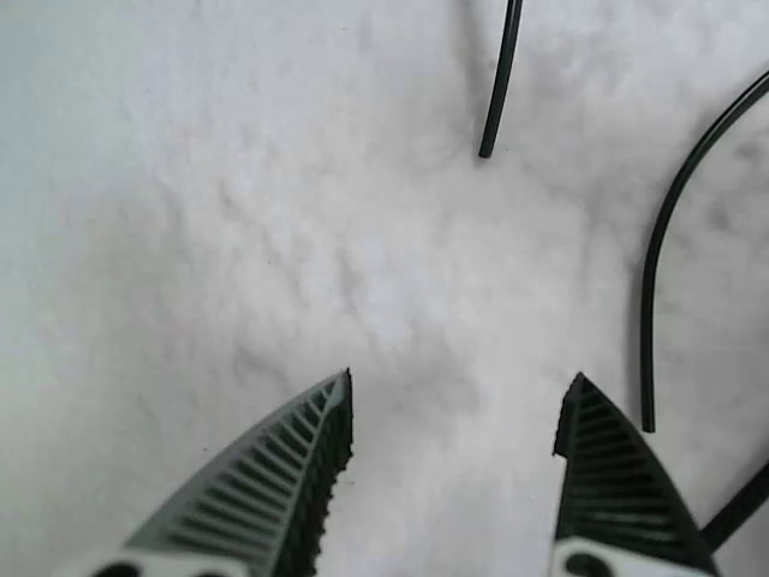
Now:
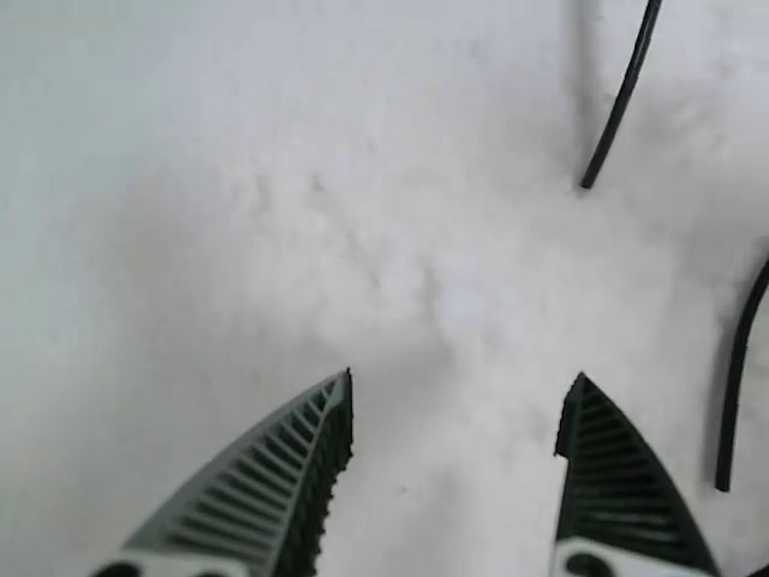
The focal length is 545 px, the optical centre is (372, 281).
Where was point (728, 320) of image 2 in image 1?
[635, 265]
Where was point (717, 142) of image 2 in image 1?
[607, 90]
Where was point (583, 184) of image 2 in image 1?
[481, 153]
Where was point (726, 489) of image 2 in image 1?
[652, 430]
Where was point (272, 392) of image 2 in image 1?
[216, 403]
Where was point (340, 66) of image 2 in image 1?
[231, 70]
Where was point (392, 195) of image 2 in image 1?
[301, 193]
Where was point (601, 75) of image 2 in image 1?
[485, 37]
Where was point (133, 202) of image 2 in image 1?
[55, 238]
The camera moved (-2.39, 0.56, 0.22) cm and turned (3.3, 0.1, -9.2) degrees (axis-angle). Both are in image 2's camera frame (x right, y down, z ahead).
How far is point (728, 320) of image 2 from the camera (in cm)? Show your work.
Match in image 1: (635, 265)
Lens distortion: small
With the camera's turn undone = (635, 265) rotated by (-3.3, -0.1, 9.2) degrees = (631, 339)
Parallax in x = 631 - 728 = -97 px
Pixels from centre = 631 - 372 = 259 px
Depth = (focal length * move right - pixels from centre * move ahead) / parallax = (545 * (-2.39) - 259 * 0.22) / (-97) = (-1302.55 - 56.98) / (-97) = -1359.53 / (-97) = 14.0 cm
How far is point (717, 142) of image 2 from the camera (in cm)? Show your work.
Match in image 1: (607, 90)
Lens distortion: small
With the camera's turn undone = (607, 90) rotated by (-3.3, -0.1, 9.2) degrees = (627, 164)
Parallax in x = 627 - 717 = -90 px
Pixels from centre = 627 - 372 = 255 px
Depth = (focal length * move right - pixels from centre * move ahead) / parallax = (545 * (-2.39) - 255 * 0.22) / (-90) = (-1302.55 - 56.1) / (-90) = -1358.65 / (-90) = 15.1 cm
